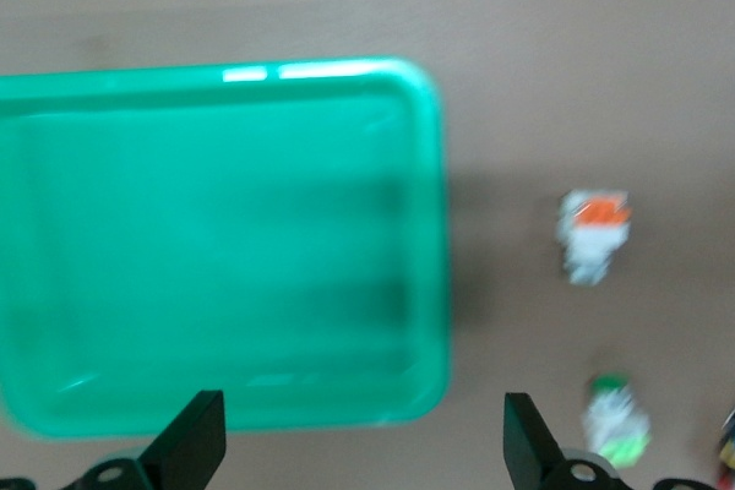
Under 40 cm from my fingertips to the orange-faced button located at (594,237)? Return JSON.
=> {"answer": true}
